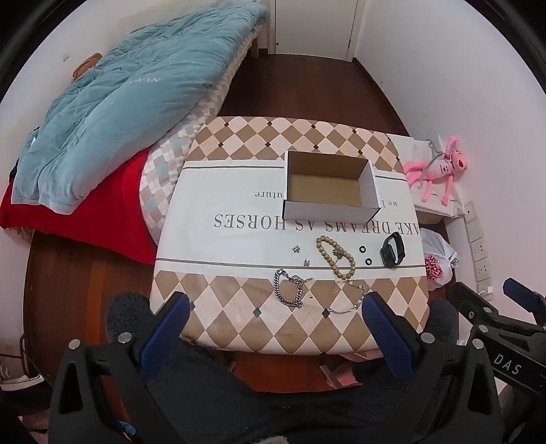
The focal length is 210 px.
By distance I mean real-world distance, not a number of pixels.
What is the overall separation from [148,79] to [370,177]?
2.018 feet

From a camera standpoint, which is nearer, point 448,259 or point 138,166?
point 138,166

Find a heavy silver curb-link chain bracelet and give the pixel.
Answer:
(290, 287)

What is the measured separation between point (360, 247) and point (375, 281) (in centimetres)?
7.4

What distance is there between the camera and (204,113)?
1.839ft

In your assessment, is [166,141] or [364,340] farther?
[166,141]

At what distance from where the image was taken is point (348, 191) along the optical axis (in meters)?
0.44

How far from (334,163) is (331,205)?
0.12m

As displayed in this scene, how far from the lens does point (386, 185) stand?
452mm

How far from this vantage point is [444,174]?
0.70 metres

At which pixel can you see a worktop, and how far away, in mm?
(239,328), 332 mm

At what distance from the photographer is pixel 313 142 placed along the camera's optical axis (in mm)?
497

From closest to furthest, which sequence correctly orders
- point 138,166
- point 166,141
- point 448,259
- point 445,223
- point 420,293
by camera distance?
point 420,293 < point 138,166 < point 166,141 < point 448,259 < point 445,223

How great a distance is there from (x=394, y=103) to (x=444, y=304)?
1.48 metres

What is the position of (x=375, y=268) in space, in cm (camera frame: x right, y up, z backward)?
(20.0, -7.3, -37.5)

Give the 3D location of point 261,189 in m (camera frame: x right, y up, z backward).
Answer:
(-0.028, 0.090, -0.440)

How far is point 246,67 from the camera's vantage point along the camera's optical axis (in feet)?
4.93

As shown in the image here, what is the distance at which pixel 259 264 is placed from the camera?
37.7cm

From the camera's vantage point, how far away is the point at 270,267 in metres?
0.38
